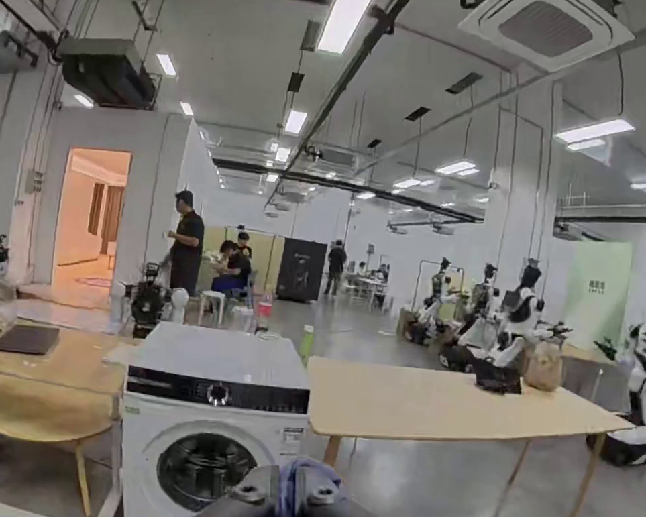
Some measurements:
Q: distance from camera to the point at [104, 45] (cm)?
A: Estimated at 385.8 centimeters.
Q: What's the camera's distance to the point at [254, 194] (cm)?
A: Maybe 798.0 centimeters.
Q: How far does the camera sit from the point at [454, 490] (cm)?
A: 199.4 centimeters, roughly.
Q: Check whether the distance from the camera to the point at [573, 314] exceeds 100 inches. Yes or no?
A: Yes
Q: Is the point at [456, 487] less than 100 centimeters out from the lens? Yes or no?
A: No
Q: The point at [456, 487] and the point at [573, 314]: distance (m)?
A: It comes to 3.388 meters.
